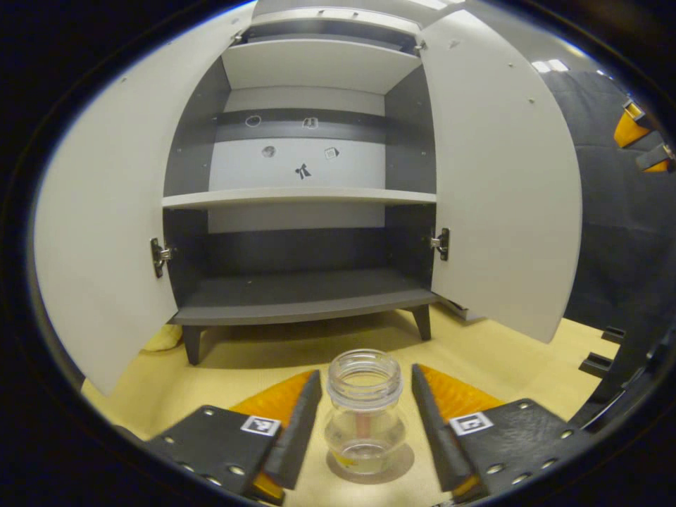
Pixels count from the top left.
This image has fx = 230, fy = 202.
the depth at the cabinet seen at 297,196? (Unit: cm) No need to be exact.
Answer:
35 cm
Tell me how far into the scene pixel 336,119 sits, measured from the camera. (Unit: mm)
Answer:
595 mm
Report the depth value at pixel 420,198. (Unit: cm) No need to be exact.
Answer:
40 cm
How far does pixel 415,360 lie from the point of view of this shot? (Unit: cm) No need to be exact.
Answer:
43 cm
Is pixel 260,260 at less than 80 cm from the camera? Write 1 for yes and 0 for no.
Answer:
1
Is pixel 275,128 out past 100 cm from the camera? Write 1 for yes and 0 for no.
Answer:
0
